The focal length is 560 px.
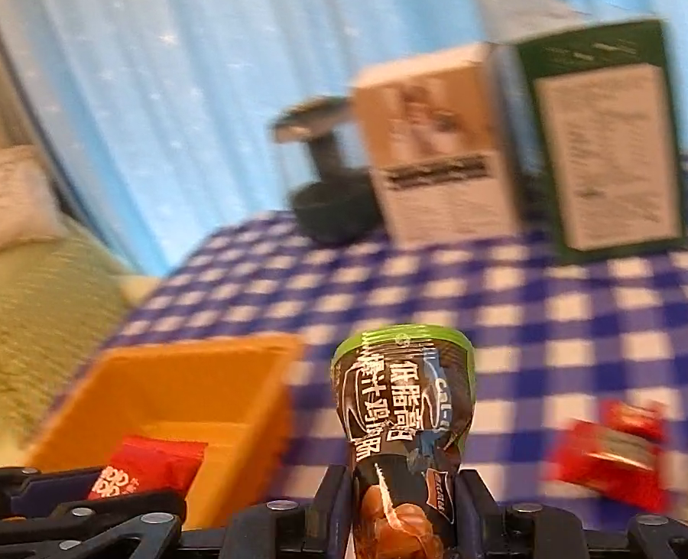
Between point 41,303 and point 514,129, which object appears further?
point 41,303

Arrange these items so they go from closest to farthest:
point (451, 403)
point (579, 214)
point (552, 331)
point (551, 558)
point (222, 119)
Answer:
point (551, 558), point (451, 403), point (552, 331), point (579, 214), point (222, 119)

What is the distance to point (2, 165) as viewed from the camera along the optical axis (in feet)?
4.482

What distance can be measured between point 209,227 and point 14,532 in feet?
3.987

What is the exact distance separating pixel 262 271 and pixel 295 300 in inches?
4.35

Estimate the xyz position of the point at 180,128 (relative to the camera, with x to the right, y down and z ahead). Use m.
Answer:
(-0.346, -0.319, 1.143)

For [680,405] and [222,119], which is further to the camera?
[222,119]

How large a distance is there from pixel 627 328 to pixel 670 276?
7.7cm

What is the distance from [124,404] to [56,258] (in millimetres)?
997

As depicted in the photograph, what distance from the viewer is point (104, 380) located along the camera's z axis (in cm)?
46.8

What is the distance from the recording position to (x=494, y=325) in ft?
1.451

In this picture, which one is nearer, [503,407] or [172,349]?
[503,407]

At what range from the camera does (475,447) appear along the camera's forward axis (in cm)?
34.3

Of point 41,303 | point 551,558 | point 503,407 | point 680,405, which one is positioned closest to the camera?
point 551,558

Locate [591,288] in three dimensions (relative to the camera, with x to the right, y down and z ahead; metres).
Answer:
(0.200, 0.004, 0.434)

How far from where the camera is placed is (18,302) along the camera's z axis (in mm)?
1201

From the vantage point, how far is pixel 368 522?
0.123m

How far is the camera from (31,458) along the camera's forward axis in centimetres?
38.8

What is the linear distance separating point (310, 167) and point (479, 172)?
229 millimetres

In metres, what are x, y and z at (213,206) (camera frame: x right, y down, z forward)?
(-0.289, -0.163, 1.242)

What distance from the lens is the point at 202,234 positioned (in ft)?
4.483

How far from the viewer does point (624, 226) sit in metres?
0.443

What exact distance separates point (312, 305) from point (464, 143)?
0.719ft
